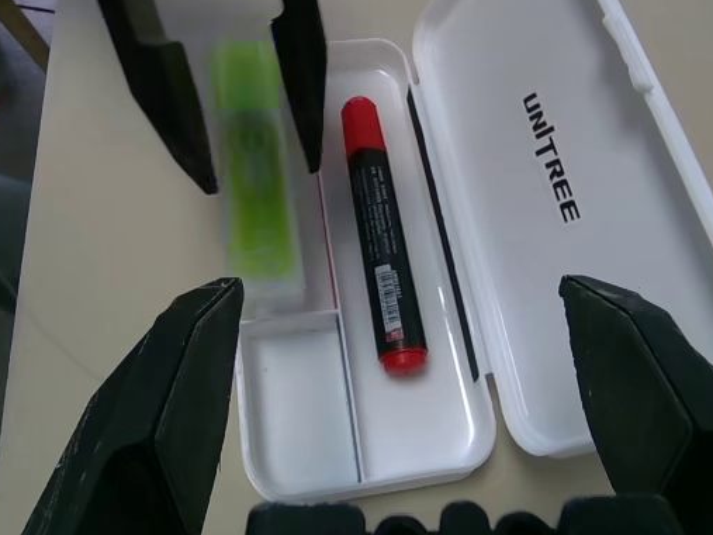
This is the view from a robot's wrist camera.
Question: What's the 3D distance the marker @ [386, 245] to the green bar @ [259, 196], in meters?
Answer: around 0.051 m

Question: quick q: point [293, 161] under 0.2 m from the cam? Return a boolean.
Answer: false

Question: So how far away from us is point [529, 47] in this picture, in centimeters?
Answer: around 20.2 cm

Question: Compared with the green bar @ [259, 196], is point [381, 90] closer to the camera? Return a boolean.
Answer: false

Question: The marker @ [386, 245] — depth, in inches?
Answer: around 8.4 in

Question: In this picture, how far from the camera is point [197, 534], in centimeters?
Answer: around 9.0 cm

